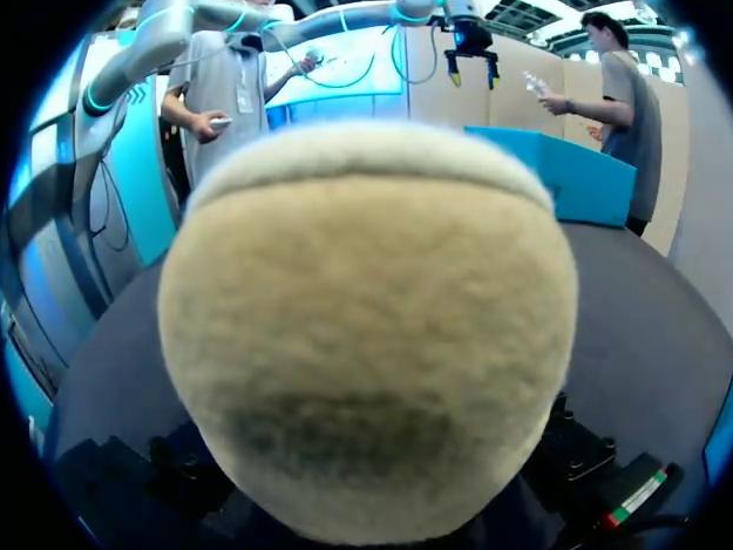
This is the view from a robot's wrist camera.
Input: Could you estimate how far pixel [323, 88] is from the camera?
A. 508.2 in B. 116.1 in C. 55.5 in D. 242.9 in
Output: C.
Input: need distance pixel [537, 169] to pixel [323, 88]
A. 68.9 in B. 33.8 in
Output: A.
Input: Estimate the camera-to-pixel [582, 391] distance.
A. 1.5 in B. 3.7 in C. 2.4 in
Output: B.
